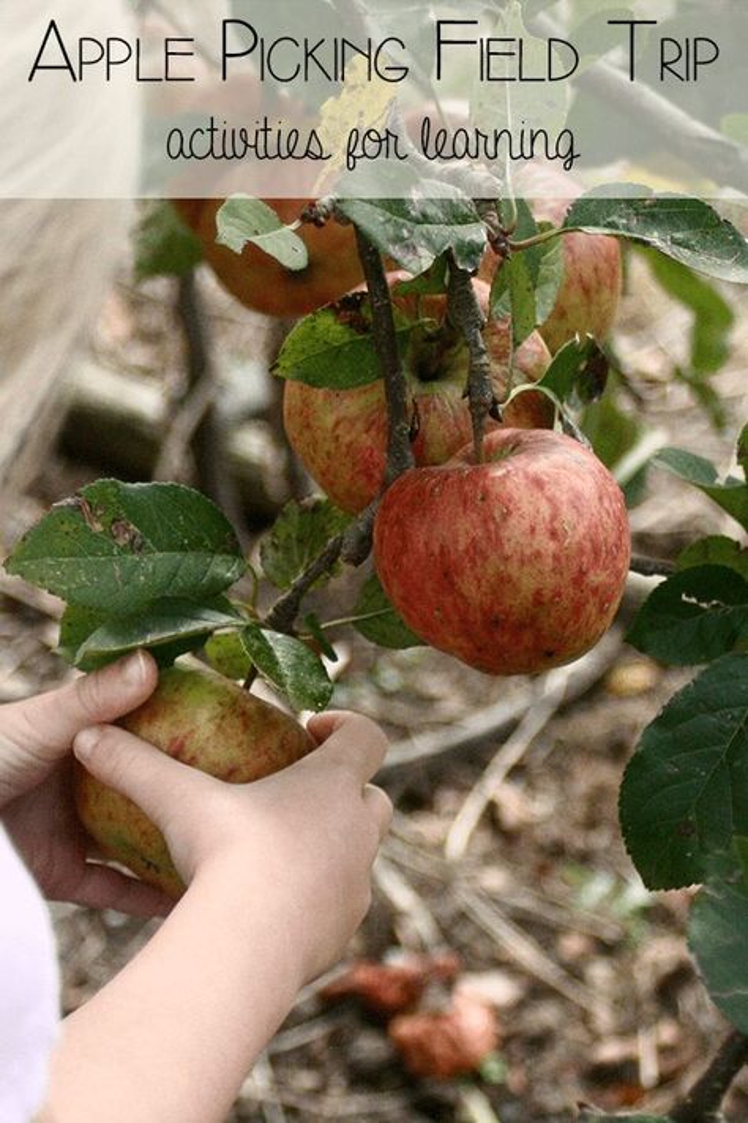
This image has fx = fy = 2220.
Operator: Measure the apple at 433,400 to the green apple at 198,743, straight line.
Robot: Straight line: 12.8 cm.
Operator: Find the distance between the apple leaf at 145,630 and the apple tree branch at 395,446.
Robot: About 8.8 cm, straight-line.
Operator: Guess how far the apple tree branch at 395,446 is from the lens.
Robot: The camera is 61.7 cm from the apple tree branch at 395,446.
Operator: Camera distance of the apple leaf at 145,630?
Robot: 62.7 cm from the camera.
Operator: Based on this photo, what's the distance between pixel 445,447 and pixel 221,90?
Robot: I get 21.4 cm.
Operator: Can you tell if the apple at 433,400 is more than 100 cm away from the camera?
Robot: No.
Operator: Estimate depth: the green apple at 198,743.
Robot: About 67.1 cm from the camera.
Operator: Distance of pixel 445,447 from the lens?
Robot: I'd say 63.6 cm.
